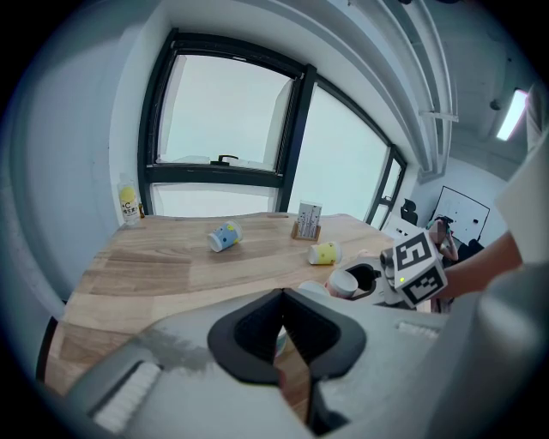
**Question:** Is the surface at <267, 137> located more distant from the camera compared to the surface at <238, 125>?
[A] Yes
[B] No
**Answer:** A

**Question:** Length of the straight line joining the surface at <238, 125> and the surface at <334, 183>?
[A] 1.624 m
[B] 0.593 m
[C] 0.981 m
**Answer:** C

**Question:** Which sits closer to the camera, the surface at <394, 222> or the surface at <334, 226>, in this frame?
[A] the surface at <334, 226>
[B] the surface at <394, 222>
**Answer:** A

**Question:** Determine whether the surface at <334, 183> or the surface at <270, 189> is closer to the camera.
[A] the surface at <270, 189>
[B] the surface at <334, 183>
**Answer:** A

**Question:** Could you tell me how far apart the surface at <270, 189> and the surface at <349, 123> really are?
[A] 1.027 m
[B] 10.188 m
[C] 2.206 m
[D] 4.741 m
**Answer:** A

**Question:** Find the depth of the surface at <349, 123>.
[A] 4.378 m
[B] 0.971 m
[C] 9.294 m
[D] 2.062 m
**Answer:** B

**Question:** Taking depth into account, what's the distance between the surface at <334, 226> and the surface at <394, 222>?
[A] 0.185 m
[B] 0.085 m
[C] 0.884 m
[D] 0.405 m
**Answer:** C

